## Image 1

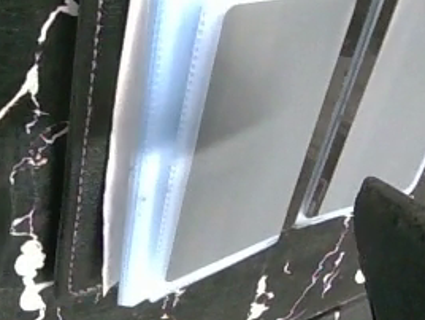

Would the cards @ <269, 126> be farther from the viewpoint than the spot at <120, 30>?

yes

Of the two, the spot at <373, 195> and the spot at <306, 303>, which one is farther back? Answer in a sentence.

The spot at <306, 303> is deeper.

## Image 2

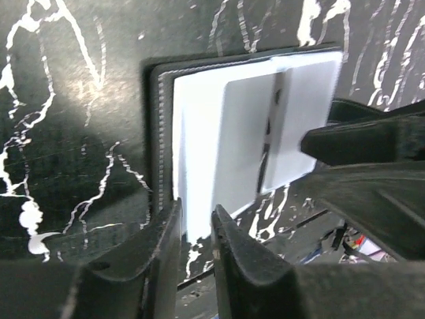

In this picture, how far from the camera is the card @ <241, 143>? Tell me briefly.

Around 17.4 cm.

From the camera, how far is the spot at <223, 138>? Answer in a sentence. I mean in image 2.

Its depth is about 16.2 cm.

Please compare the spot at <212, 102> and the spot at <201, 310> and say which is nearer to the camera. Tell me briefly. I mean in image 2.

Closer: the spot at <212, 102>

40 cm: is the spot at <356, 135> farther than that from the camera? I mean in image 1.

no

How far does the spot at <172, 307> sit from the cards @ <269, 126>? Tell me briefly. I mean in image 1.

Close to 8.7 cm.

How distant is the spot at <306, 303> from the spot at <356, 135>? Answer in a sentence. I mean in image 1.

It's about 10.9 cm.

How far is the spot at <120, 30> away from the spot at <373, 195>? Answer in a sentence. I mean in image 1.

It comes to 6.6 cm.

